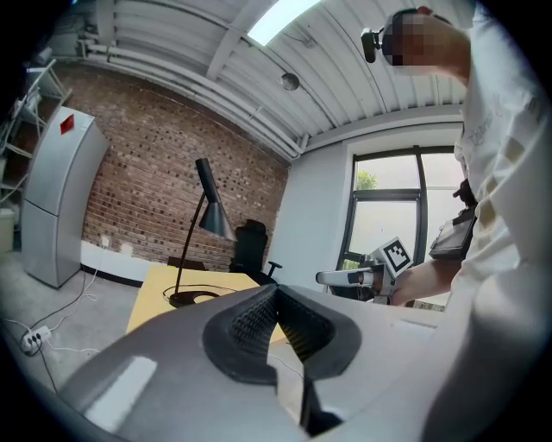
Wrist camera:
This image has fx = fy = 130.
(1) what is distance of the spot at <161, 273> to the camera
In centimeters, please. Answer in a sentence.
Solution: From where the picture was taken, the spot at <161, 273> is about 49.8 centimeters away.
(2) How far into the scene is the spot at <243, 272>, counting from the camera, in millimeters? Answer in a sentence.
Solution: The spot at <243, 272> appears at a camera distance of 1628 millimeters.
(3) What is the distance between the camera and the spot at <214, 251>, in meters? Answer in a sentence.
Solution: From where the picture was taken, the spot at <214, 251> is about 1.672 meters away.
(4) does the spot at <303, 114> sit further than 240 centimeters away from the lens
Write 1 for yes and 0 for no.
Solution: 0
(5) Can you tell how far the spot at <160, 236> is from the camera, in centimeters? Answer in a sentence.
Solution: From the viewpoint of this photo, the spot at <160, 236> is 123.5 centimeters away.
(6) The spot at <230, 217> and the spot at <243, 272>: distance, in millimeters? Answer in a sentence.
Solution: The straight-line distance between the spot at <230, 217> and the spot at <243, 272> is 773 millimeters.
